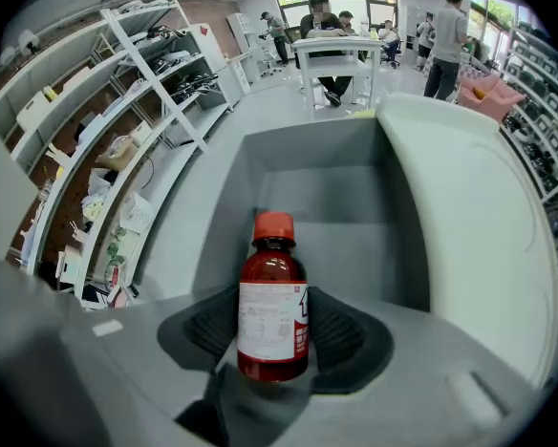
> Where along the depth axis is point (x=226, y=106), counting from the camera?
(A) 1.73 m (B) 3.84 m (C) 2.58 m (D) 5.73 m
(A) 1.73 m
> Depth to point (x=266, y=94), please.
(A) 3.39 m (B) 10.47 m (C) 1.93 m (D) 5.96 m
(C) 1.93 m
> What is the distance between the camera and point (x=162, y=256)?
(A) 1.99 m (B) 1.05 m
(B) 1.05 m
> I want to know how far point (x=226, y=106) is from point (x=157, y=275).
(A) 0.39 m (B) 2.36 m (C) 0.71 m (D) 1.30 m
(B) 2.36 m
